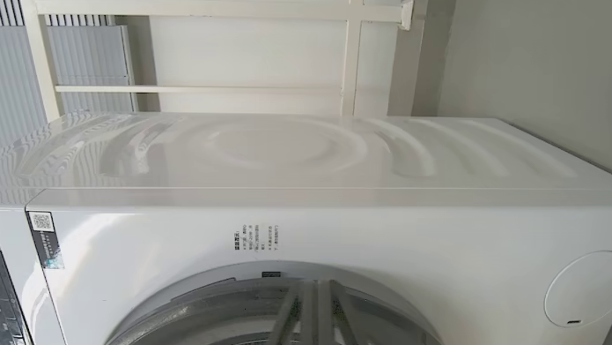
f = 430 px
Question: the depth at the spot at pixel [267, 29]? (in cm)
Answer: about 113 centimetres

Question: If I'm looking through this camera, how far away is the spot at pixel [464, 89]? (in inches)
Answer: about 41 inches

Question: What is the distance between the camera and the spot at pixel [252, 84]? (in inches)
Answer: about 46 inches

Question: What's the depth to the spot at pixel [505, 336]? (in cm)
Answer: about 49 centimetres

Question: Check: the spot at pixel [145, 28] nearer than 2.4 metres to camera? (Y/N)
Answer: Y

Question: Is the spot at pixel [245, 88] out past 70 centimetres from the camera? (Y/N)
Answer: Y

